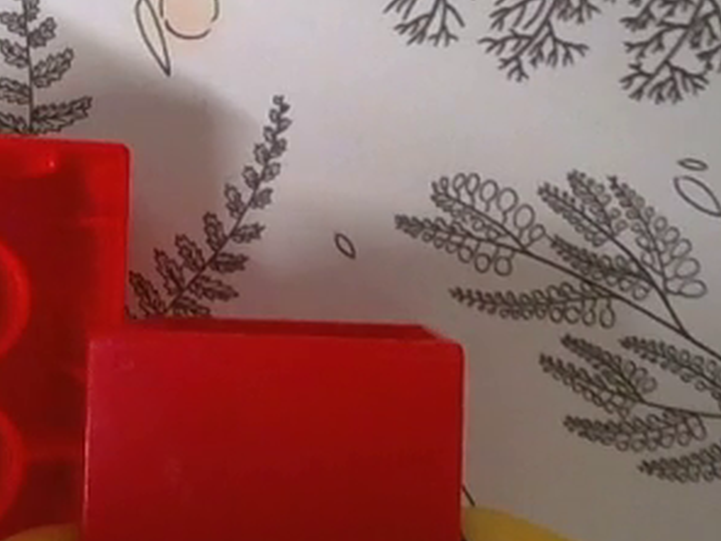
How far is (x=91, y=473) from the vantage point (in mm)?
81

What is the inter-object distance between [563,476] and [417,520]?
0.107ft

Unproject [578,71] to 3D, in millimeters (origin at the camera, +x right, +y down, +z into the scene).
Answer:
(24, -23, 110)

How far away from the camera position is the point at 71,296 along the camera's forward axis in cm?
9.3

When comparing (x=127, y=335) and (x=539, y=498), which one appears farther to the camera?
(x=539, y=498)

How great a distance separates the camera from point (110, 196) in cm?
9.5

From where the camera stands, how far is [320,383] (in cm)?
8.3

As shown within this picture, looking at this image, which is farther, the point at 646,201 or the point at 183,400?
the point at 646,201

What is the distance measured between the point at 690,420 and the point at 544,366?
1.7 cm

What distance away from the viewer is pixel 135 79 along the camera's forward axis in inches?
4.34

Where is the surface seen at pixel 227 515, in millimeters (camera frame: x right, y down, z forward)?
(-11, 21, 82)

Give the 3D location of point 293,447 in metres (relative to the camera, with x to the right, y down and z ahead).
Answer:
(-0.006, 0.015, 0.082)

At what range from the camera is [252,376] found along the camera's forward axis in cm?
8.2

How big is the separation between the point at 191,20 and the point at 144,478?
0.182ft

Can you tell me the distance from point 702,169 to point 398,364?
1.88 inches

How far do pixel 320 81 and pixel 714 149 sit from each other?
4.5 cm

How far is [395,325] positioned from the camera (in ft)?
0.334

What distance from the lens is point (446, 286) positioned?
11.1cm

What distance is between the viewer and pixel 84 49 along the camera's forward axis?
11.0 cm

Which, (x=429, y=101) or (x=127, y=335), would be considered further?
(x=429, y=101)
